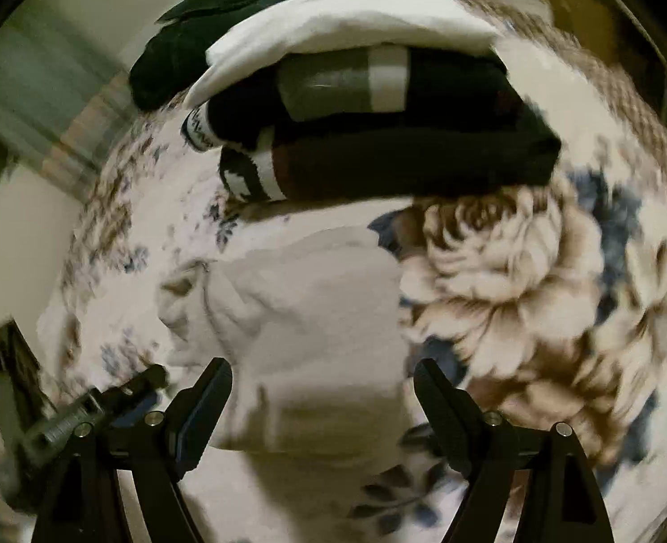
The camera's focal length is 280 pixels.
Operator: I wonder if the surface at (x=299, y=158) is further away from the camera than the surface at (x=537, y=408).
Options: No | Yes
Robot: Yes
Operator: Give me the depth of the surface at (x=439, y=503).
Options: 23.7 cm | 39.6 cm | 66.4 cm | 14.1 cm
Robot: 14.1 cm
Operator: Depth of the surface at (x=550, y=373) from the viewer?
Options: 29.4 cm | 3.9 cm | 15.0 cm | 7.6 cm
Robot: 15.0 cm
